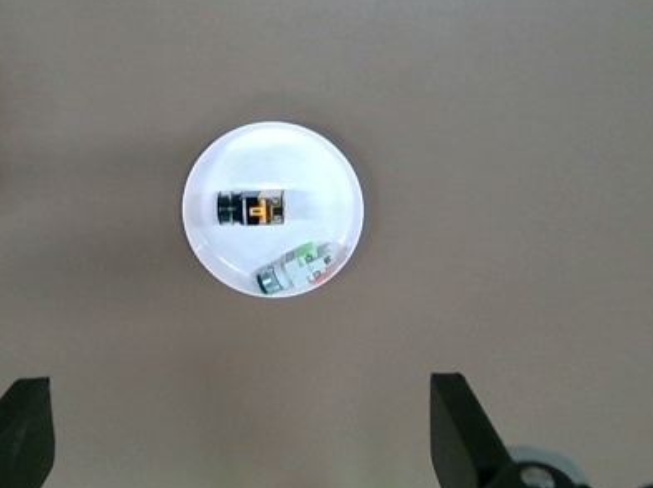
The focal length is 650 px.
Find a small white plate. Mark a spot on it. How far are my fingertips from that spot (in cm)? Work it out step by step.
Where the fingertips would meet: at (241, 388), depth ≈ 16.4 cm
Small white plate: at (288, 158), depth ≈ 65.7 cm
Forward = object depth - fingertip depth = 65.7 - 16.4 = 49.3 cm
Right of the fingertips ≈ 1.5 cm
Down from the fingertips ≈ -5.5 cm
Straight-line distance = sqrt(forward^2 + right^2 + down^2) = sqrt(49.3^2 + 1.5^2 + (-5.5)^2) = 49.6 cm
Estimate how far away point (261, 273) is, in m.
0.67
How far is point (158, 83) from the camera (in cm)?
65.6
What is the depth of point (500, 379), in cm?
69.6
